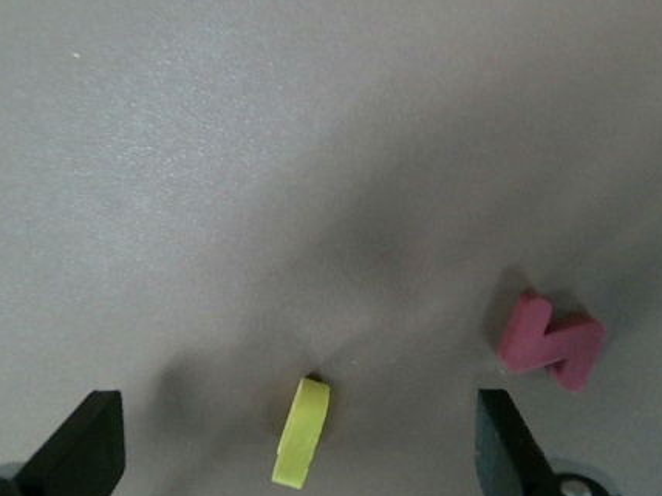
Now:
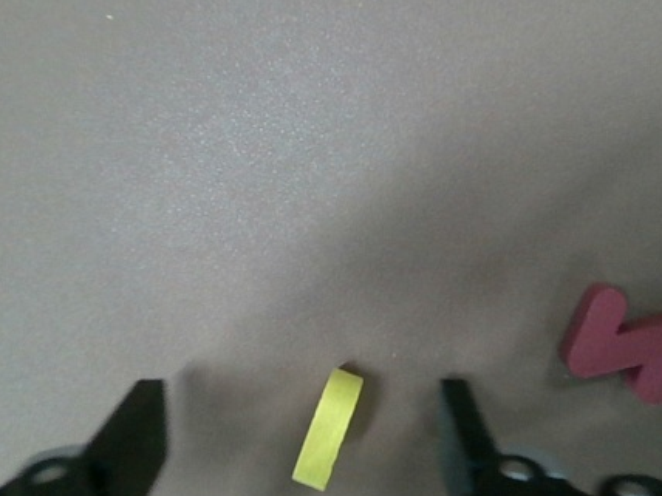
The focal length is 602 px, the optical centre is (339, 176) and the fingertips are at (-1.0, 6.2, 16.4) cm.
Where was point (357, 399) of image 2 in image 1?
[327, 405]
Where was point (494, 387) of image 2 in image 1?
[443, 384]
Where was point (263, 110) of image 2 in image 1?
[230, 144]
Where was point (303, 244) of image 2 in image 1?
[270, 267]
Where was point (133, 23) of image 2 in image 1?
[100, 61]
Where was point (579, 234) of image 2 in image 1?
[510, 250]
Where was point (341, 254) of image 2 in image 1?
[304, 274]
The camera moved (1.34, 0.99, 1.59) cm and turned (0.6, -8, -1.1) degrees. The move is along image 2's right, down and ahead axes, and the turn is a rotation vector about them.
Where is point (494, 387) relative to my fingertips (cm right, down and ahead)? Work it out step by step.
In image 1: (443, 384)
Lens distortion: small
Without the rotation = (443, 384) rotated by (-0.6, 8, 1.1) degrees = (529, 401)
Parallax in x = 529 − 494 = 35 px
Pixels from centre = 529 − 339 = 190 px
Depth = (focal length × move right − pixels from centre × move ahead) / parallax = (602 × 1.34 − 190 × 1.59) / 35 = (806.68 − 302.1) / 35 = 504.58 / 35 = 14.4 cm
Right of the camera = (x − centre x) × depth / focal length = (494 − 339) × 14.4 / 602 = 3.7 cm
Down from the camera = (y − centre y) × depth / focal length = (387 − 176) × 14.4 / 602 = 5.0 cm
Offset = (right, down, depth) − fingertips = (3.7, 5.0, 14.4) − (-1.0, 6.2, 16.4) = (4.7, -1.2, -2.0) cm
Would the fingertips close on that exact spot? maybe
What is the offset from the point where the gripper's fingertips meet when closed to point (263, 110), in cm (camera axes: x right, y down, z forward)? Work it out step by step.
In image 1: (230, 144)
Lens distortion: small
Without the rotation = (230, 144) rotated by (-0.6, 8, 1.1) degrees = (316, 150)
Parallax in x = 316 − 263 = 53 px
Pixels from centre = 316 − 339 = -23 px
Depth = (focal length × move right − pixels from centre × move ahead) / parallax = (602 × 1.34 − (-23) × 1.59) / 53 = (806.68 − (-36.57)) / 53 = 843.25 / 53 = 15.9 cm
Right of the camera = (x − centre x) × depth / focal length = (263 − 339) × 15.9 / 602 = -2.0 cm
Down from the camera = (y − centre y) × depth / focal length = (110 − 176) × 15.9 / 602 = -1.7 cm
Offset = (right, down, depth) − fingertips = (-2.0, -1.7, 15.9) − (-1.0, 6.2, 16.4) = (-1.0, -7.9, -0.5) cm
Would the fingertips close on that exact spot? no
